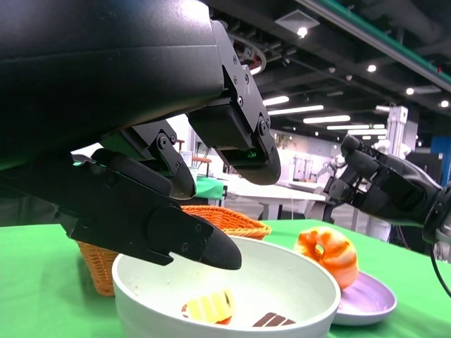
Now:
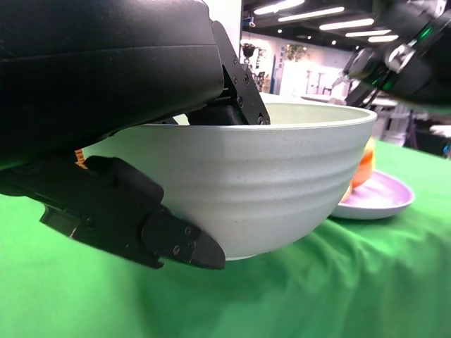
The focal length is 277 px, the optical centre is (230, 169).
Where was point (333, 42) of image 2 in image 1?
[316, 133]
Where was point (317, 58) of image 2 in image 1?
[302, 147]
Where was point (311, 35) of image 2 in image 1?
[295, 127]
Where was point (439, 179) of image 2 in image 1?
[421, 278]
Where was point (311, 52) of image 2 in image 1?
[296, 141]
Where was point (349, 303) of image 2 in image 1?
out of view
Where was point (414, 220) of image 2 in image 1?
[399, 325]
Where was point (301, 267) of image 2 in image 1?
out of view
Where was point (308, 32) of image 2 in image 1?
[293, 124]
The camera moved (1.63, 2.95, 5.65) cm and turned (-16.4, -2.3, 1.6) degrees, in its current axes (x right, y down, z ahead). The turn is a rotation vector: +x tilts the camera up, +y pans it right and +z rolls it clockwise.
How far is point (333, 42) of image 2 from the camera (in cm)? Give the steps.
Same point in image 1: (316, 133)
Lens distortion: small
Without the rotation = (316, 133) rotated by (16.4, 2.3, -1.6) degrees = (334, 43)
Disparity in x = 334 - 333 = 1 px, too small to triangulate
Estimated depth ≈ 549.9 cm
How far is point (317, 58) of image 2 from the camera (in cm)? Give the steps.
Same point in image 1: (302, 147)
Lens distortion: small
Without the rotation = (302, 147) rotated by (16.4, 2.3, -1.6) degrees = (318, 60)
Disparity in y = 60 - 58 = 2 px, too small to triangulate
Estimated depth ≈ 541.2 cm
